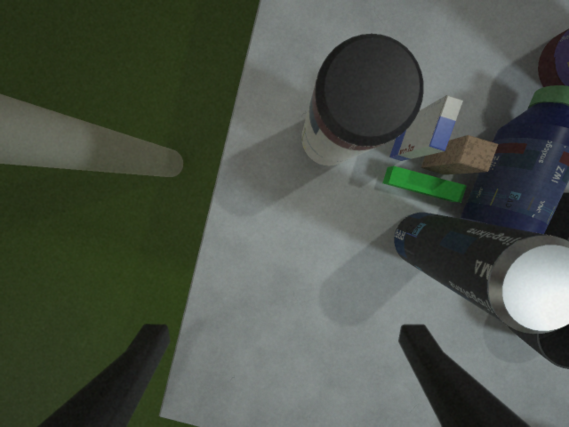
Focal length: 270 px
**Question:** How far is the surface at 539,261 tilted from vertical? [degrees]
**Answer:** 90

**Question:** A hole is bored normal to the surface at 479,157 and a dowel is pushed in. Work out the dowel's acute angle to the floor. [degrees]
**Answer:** 90

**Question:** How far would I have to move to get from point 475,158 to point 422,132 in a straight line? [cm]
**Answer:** 4

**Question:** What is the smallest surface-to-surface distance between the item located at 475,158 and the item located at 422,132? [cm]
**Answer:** 2

